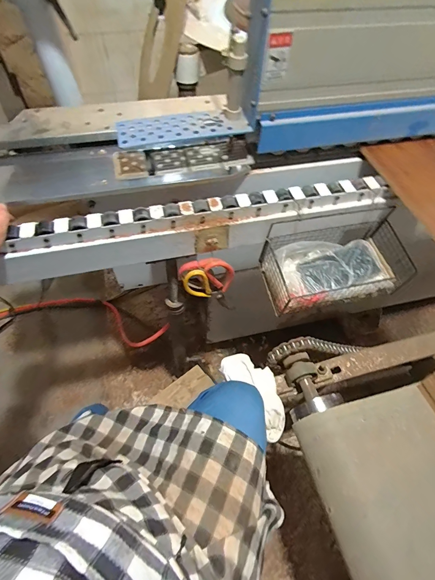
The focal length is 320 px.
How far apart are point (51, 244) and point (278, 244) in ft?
1.313

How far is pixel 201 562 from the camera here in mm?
410

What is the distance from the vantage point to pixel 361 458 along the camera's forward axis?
1.684 ft

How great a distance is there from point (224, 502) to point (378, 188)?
1.935 feet

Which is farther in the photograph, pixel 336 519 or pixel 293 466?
pixel 293 466

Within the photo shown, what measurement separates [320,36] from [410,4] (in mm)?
139

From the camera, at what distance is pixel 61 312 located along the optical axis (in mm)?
1446

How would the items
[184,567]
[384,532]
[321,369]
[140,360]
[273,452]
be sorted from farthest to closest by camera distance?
[140,360]
[273,452]
[321,369]
[384,532]
[184,567]

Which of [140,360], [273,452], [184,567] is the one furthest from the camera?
[140,360]

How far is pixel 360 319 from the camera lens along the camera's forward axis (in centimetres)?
138.0

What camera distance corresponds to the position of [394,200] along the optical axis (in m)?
0.601

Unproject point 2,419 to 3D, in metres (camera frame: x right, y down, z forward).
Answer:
(-0.835, 0.505, 1.226)

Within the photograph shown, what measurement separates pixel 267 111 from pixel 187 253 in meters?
0.277

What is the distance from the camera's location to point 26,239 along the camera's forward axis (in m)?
0.485

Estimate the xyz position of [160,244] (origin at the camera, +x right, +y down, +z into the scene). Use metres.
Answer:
(-0.102, -0.081, 0.562)

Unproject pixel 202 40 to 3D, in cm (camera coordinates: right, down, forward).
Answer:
(-5.0, -80.9, 102.2)

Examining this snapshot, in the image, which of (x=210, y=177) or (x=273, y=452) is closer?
(x=210, y=177)

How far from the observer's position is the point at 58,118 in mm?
610

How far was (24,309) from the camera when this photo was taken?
1.430 meters

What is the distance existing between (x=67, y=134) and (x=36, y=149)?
0.213 ft

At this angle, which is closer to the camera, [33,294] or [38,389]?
[38,389]

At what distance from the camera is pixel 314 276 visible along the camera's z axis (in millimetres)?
636

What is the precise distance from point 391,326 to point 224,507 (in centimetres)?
130.9
